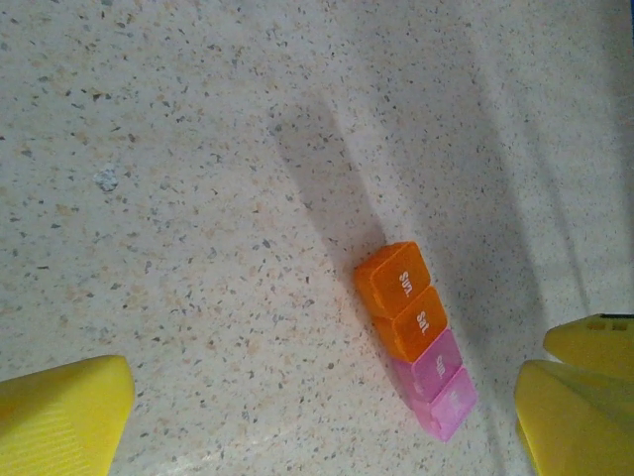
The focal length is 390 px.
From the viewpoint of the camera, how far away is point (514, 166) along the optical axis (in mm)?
324

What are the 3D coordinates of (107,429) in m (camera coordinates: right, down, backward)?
(-0.047, 0.043, -0.086)

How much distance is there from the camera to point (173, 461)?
0.510 feet

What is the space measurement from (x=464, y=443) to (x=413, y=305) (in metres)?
0.13

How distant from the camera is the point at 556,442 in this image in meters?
0.08

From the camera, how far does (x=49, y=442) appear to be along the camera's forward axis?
0.222ft

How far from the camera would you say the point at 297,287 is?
0.19 metres

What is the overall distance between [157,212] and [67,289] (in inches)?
1.67

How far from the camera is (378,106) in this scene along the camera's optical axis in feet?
0.77

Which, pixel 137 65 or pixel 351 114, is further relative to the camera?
pixel 351 114

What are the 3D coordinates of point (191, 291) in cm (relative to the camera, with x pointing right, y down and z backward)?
(-5.3, 2.3, -16.4)

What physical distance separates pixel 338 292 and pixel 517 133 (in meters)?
0.23

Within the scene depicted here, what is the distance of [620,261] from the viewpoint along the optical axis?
45.4 cm

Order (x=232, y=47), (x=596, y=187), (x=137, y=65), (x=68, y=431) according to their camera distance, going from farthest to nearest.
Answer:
(x=596, y=187), (x=232, y=47), (x=137, y=65), (x=68, y=431)

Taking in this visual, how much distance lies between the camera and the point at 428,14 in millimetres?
267

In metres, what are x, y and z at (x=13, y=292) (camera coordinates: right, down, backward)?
(-0.103, 0.018, -0.129)

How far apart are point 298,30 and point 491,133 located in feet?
0.60

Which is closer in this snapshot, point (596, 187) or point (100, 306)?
point (100, 306)

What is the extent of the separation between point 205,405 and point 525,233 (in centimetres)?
28.9

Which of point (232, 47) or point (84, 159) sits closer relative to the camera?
point (84, 159)

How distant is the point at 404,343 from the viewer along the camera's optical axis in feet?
0.67

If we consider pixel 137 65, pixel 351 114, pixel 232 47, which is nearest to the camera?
pixel 137 65

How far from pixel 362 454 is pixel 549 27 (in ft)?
1.38
